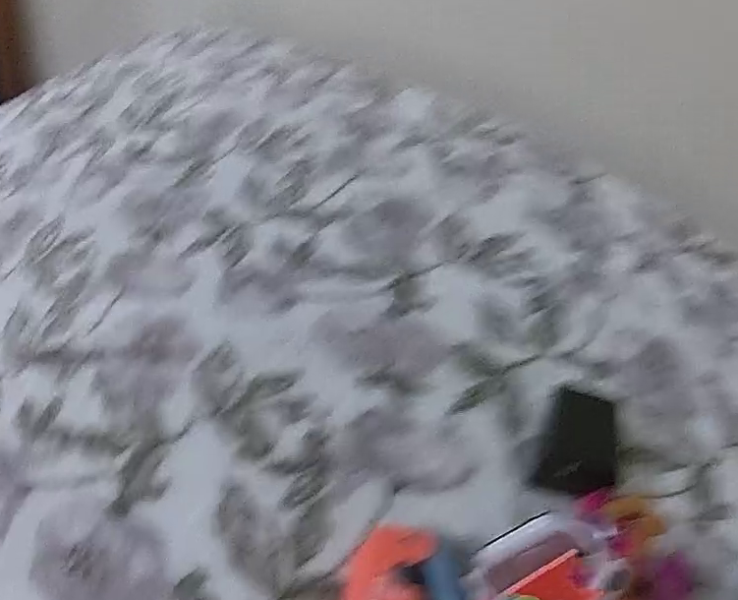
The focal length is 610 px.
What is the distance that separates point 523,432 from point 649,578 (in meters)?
0.101

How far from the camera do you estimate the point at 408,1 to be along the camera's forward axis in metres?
0.575

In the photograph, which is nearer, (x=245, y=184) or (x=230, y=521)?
(x=230, y=521)

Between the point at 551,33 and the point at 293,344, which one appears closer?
the point at 293,344

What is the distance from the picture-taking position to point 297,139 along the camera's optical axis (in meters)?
0.508

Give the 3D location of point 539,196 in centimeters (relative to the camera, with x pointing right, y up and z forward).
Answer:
(13.0, 8.6, 46.3)

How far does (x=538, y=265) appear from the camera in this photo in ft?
1.318

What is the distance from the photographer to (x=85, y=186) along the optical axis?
462mm

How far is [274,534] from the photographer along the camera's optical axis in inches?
10.17

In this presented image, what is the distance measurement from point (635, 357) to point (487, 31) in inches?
14.09

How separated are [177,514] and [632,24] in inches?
19.31

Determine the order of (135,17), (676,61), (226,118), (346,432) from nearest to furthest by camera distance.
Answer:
(346,432), (676,61), (226,118), (135,17)

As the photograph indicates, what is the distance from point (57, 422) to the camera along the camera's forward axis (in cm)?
29.9

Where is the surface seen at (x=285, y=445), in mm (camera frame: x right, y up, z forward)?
(-42, -70, 293)

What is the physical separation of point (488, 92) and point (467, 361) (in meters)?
0.341

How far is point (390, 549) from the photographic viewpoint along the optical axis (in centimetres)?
23.4

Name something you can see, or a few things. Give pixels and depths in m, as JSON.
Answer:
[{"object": "black cube", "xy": [577, 444], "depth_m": 0.268}, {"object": "flowered bedspread", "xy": [81, 404], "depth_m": 0.308}]

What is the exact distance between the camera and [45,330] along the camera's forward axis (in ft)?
1.139
